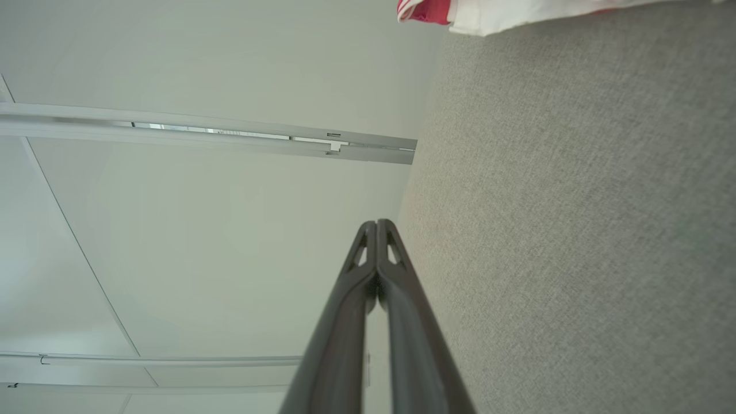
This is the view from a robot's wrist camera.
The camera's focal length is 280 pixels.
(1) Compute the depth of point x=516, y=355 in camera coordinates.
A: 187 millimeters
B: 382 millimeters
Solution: A
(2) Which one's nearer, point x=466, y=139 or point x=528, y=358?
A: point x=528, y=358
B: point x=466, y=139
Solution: A
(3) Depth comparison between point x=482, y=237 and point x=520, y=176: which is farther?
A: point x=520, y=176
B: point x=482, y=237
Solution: B
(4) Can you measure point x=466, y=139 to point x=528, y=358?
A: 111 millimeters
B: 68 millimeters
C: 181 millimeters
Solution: C
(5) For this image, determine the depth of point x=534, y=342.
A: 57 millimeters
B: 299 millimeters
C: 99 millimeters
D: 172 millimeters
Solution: D
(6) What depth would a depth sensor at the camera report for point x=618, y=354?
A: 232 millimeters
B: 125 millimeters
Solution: B
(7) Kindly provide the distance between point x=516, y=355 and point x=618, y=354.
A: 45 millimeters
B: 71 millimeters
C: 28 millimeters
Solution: B
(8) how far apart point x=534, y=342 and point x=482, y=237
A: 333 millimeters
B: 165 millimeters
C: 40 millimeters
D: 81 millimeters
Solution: D
